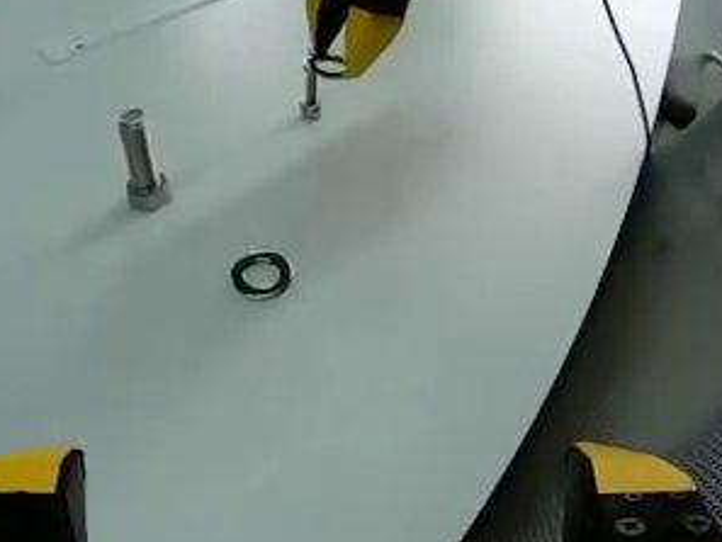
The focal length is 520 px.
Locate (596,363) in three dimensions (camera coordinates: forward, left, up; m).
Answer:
(0.282, -0.141, -0.056)

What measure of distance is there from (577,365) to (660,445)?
0.072 meters

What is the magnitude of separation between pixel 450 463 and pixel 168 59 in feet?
1.540

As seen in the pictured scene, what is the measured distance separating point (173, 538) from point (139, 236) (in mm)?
191

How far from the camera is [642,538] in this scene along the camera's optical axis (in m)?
0.074

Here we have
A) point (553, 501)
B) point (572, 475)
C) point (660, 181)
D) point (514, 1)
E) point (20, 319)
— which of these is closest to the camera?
point (572, 475)

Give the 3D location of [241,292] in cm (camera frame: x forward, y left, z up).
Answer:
(28.4, 6.7, -1.3)

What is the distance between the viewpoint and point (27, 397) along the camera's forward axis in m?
0.221

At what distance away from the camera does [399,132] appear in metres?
0.409

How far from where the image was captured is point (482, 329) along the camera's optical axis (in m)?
0.282

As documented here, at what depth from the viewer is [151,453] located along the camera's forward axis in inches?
8.45

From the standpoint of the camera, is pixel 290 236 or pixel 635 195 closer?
pixel 290 236

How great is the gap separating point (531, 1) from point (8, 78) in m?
0.778

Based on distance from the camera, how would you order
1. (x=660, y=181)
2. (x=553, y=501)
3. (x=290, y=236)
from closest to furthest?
(x=553, y=501), (x=290, y=236), (x=660, y=181)

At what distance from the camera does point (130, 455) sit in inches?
8.33

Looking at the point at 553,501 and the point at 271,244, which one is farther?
the point at 271,244

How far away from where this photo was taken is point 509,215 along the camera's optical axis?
35.1cm

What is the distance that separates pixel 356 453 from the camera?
0.228 meters

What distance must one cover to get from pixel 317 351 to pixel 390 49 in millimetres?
391

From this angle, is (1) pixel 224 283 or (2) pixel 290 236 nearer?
(1) pixel 224 283

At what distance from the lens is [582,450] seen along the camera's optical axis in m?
0.109

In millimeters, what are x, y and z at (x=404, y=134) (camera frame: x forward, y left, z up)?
(408, -37, 110)

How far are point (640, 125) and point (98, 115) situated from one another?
53.9cm
